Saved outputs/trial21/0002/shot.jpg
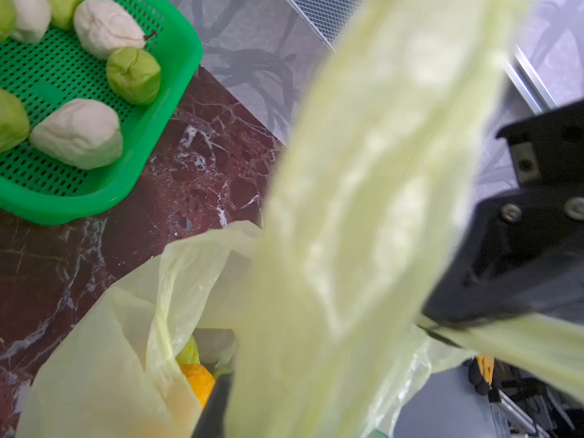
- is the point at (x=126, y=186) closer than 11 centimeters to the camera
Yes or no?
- No
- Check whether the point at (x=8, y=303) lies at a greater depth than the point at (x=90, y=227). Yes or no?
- No
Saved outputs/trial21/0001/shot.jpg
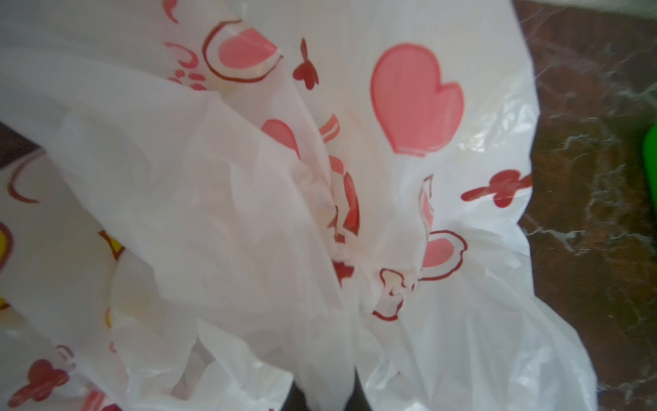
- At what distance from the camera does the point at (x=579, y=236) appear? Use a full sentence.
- The distance from the camera to the point at (x=579, y=236) is 21.9 centimeters.
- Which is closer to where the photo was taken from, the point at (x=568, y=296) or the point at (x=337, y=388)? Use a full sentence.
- In the comparison between the point at (x=568, y=296) and the point at (x=337, y=388), the closer to the camera is the point at (x=337, y=388).
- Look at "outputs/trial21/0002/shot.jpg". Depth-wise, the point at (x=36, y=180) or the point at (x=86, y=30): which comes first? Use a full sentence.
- Between the point at (x=36, y=180) and the point at (x=86, y=30), the one closer to the camera is the point at (x=36, y=180).
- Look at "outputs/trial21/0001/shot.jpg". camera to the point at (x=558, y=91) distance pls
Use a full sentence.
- The picture puts the point at (x=558, y=91) at a depth of 22.8 centimeters.
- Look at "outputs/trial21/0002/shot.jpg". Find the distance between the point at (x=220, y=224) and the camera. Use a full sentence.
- The distance between the lens and the point at (x=220, y=224) is 42.5 centimeters.
